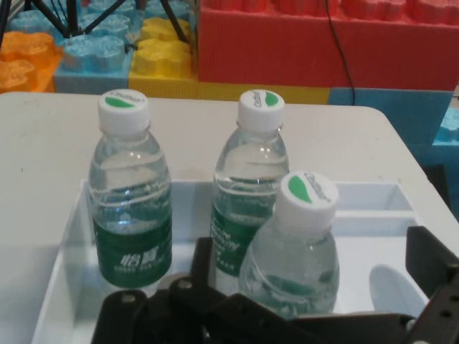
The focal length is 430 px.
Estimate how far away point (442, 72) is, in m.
0.986
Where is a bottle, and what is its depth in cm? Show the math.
Pixel: (290, 266)
Endpoints: (250, 245), (335, 245)
Size in pixels = 335 - 250 = 85 px
Physical size ≈ 4.8 cm
Distance from the camera = focal length * physical size / size in pixels = 430 * 4.8 / 85 = 24.3 cm
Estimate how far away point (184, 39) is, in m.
1.029
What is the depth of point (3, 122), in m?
0.581
